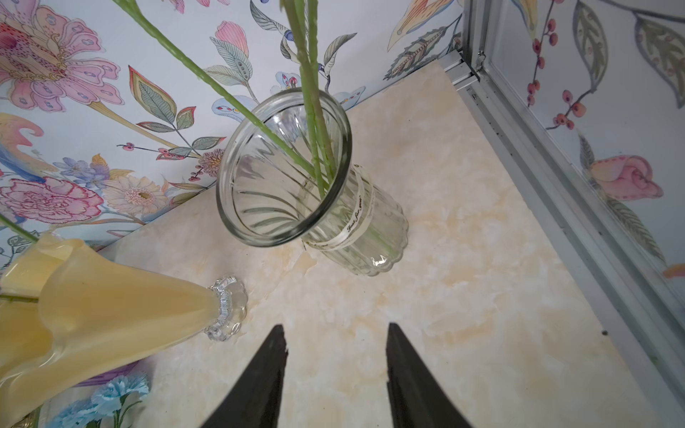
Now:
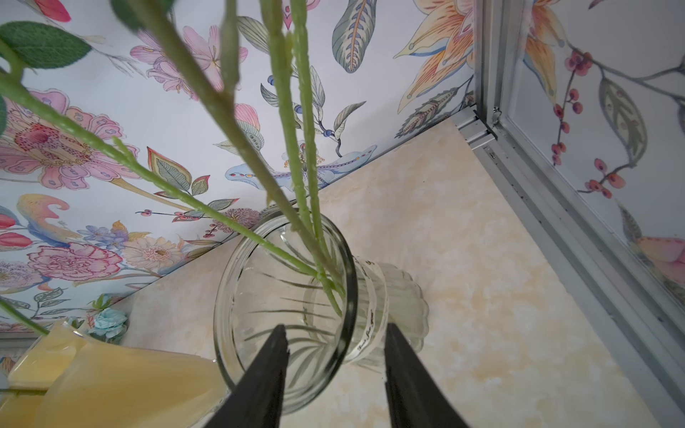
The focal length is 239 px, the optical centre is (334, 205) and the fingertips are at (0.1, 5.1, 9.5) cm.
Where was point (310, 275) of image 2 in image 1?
[304, 171]
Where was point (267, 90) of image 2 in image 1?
[257, 8]
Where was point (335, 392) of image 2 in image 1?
[321, 308]
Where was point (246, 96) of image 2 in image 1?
[235, 14]
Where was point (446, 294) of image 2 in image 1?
[424, 217]
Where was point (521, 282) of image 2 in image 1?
[490, 203]
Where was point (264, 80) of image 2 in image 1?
out of view
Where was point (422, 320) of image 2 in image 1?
[402, 234]
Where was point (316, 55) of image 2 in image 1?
out of view
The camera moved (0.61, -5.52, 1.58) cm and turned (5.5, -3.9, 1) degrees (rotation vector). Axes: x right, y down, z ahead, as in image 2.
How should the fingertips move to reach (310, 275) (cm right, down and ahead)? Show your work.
Match in image 1: (304, 171)
Lens distortion: small, but non-square pixels can throw off triangulation
Depth by eye ≈ 16.7 cm
Right of the camera ≈ -1.7 cm
Down from the camera ≈ 4.6 cm
From the fingertips = (right, down, depth) − fingertips = (-1.7, 4.6, 16.7) − (0.1, 5.1, 9.5) = (-1.8, -0.5, 7.2) cm
Would closing now pinch that exact spot? no
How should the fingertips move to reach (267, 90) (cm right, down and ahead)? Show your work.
Match in image 1: (257, 8)
Lens distortion: small, but non-square pixels can throw off triangulation
Depth by eye ≈ 27.9 cm
Right of the camera ≈ -7.9 cm
Down from the camera ≈ -12.5 cm
From the fingertips = (right, down, depth) − fingertips = (-7.9, -12.5, 27.9) − (0.1, 5.1, 9.5) = (-8.0, -17.6, 18.4) cm
Would closing now pinch that exact spot? no
